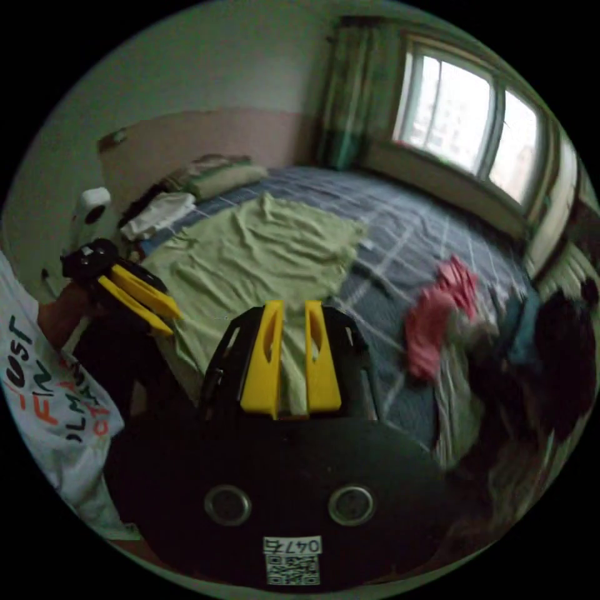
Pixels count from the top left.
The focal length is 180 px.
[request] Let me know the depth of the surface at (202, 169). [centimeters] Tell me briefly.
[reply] Relative to the camera, the surface at (202, 169) sits at a depth of 88.6 cm.
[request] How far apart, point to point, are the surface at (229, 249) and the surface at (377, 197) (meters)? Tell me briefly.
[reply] Going straight from the surface at (229, 249) to the surface at (377, 197) covers 1.200 m.
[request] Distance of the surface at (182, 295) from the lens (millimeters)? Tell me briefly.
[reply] Seen from the camera, the surface at (182, 295) lies at a depth of 452 mm.
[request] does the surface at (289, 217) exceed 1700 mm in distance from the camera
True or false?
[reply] false
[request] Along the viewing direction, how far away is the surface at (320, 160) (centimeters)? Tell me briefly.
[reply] The camera is separated from the surface at (320, 160) by 175.7 cm.
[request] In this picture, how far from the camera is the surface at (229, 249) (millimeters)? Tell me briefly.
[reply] The surface at (229, 249) lies at roughly 594 mm from the camera.
